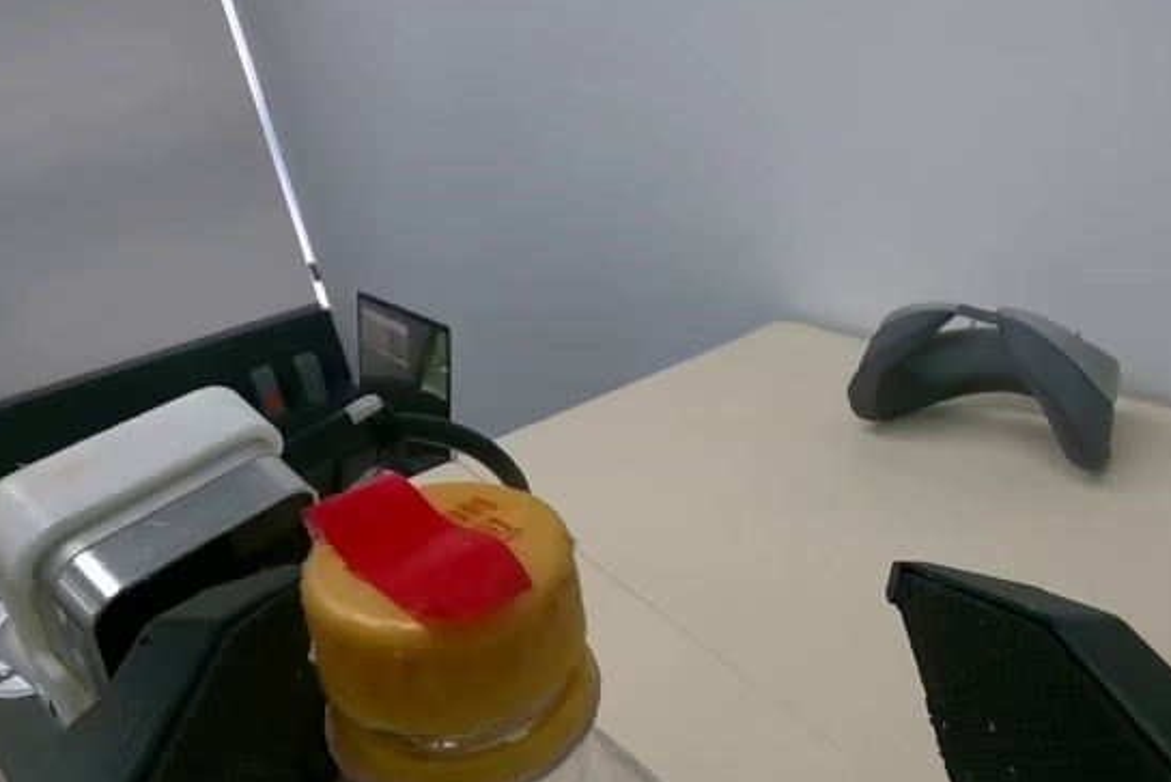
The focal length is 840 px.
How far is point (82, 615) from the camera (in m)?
0.112
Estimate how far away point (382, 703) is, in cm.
7.6
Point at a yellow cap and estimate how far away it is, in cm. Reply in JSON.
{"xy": [511, 671], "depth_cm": 7.4}
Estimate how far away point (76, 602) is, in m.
0.112
